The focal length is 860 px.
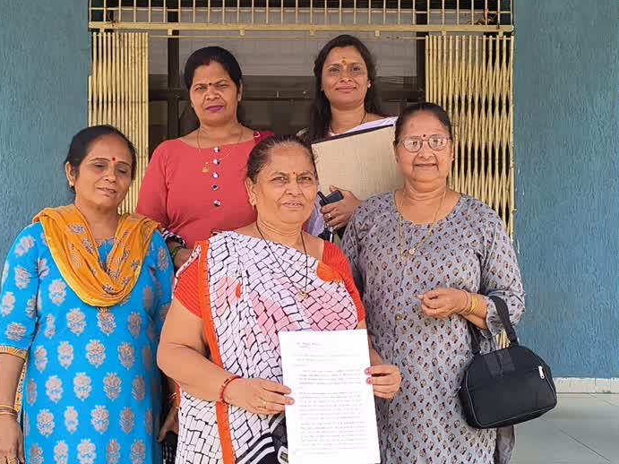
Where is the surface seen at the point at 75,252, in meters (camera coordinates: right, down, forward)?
(-0.61, 0.05, 2.23)

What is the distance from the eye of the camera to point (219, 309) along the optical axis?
1.98 meters

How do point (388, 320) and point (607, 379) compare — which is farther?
point (607, 379)

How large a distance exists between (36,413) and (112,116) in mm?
4520

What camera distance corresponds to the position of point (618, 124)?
675 centimetres

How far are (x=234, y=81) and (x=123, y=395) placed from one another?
1034 millimetres

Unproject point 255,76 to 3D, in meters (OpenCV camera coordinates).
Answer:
(-0.43, -1.23, 6.84)

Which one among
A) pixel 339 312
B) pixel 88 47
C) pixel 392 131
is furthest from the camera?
pixel 88 47

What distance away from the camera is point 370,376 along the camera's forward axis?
189cm

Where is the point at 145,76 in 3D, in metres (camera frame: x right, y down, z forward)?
(-1.24, -1.18, 6.50)

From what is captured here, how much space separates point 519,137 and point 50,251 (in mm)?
5083

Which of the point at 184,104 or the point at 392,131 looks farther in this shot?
the point at 184,104

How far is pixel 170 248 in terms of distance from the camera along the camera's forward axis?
2.57 m

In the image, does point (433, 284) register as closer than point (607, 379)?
Yes

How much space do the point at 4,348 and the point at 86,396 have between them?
24 centimetres

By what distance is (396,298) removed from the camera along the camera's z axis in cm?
230

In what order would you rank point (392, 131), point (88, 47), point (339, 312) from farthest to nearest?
1. point (88, 47)
2. point (392, 131)
3. point (339, 312)

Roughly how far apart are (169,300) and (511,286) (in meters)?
0.94

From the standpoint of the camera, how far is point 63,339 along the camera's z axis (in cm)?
222

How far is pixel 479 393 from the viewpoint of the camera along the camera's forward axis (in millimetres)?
2222

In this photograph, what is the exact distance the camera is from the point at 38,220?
230 cm

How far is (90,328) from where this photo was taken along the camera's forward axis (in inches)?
87.4

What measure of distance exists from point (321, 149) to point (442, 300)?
745mm
